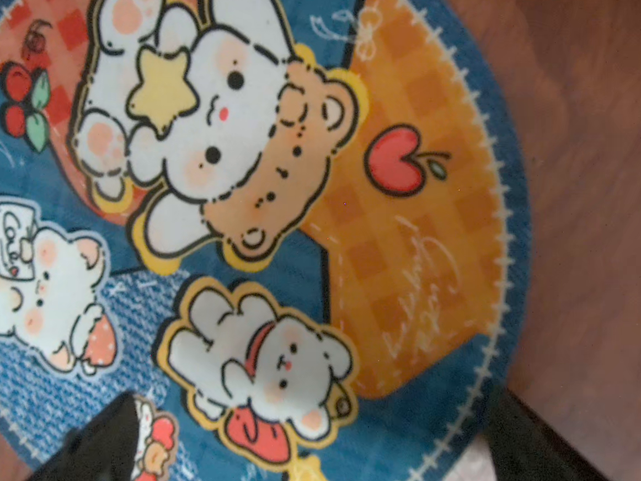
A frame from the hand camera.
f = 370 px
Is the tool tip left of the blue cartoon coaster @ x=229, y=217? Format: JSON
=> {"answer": false}
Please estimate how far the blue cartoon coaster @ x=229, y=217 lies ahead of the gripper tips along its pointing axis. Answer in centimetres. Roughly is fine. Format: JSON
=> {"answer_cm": 3}
